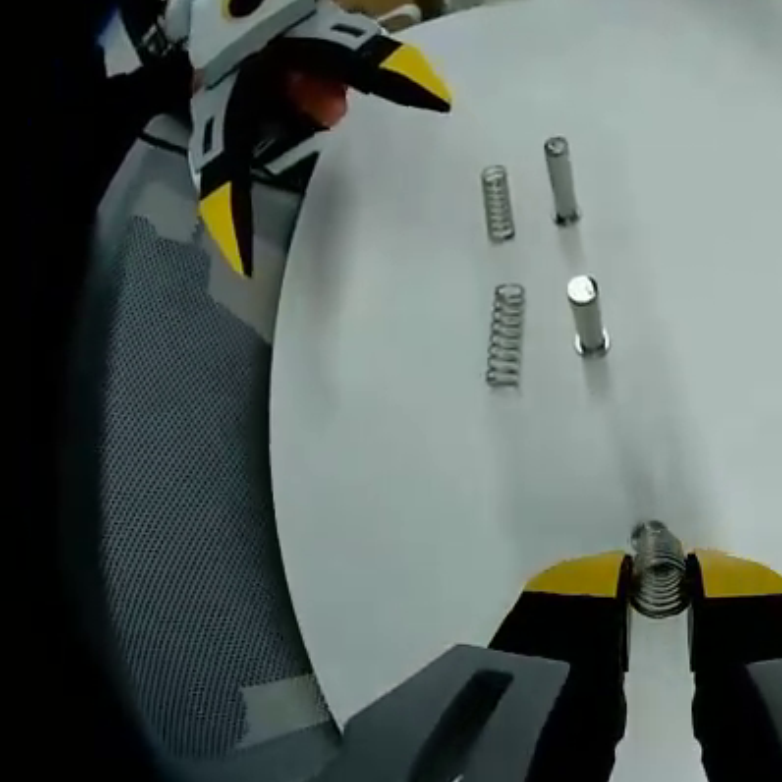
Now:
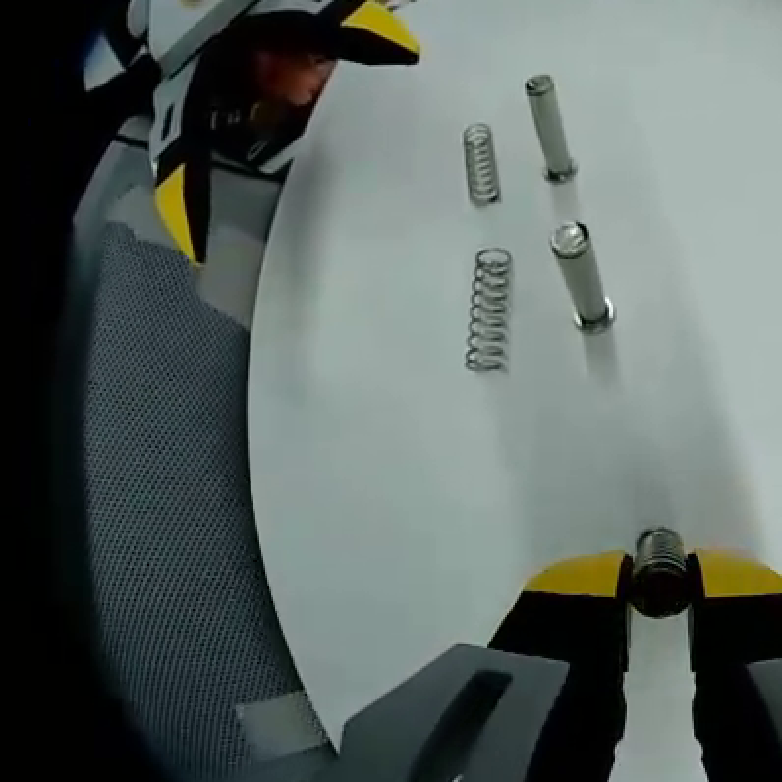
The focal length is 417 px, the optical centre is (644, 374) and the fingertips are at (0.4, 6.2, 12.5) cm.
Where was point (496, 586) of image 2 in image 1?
[496, 587]
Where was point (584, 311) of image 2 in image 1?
[586, 340]
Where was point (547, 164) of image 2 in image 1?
[556, 209]
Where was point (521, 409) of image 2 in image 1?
[529, 423]
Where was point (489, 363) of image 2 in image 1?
[505, 380]
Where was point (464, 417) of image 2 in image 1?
[475, 429]
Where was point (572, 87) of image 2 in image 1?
[578, 132]
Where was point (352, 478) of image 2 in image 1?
[373, 475]
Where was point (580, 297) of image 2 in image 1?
[583, 328]
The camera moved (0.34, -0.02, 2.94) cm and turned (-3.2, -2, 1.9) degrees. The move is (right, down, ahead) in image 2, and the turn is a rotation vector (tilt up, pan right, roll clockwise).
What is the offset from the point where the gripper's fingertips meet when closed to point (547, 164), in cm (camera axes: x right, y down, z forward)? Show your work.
In image 1: (556, 209)
Lens distortion: too large to triangulate
Depth by eye: about 17.9 cm
Right of the camera: about -4.7 cm
Down from the camera: about -10.2 cm
Offset = (right, down, depth) - fingertips = (-4.7, -10.2, 17.9) - (0.4, 6.2, 12.5) = (-5.1, -16.4, 5.4) cm
Between the fingers? no
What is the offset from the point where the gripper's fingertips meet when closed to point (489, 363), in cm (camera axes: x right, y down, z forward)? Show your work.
In image 1: (505, 380)
Lens distortion: small
With the camera's turn undone = (505, 380) rotated by (3.2, 2, -1.9) degrees = (521, 361)
Shift in x = 521 - 489 = 32 px
Pixels from centre = 521 - 644 = -123 px
Depth = (focal length * move right - pixels from centre * move ahead) / shift = (417 * 0.34 - (-123) * 2.94) / 32 = (141.78 - (-361.62)) / 32 = 503.4 / 32 = 15.7 cm
Right of the camera: about -6.2 cm
Down from the camera: about -0.4 cm
Offset = (right, down, depth) - fingertips = (-6.2, -0.4, 15.7) - (0.4, 6.2, 12.5) = (-6.6, -6.6, 3.2) cm
Between the fingers? no
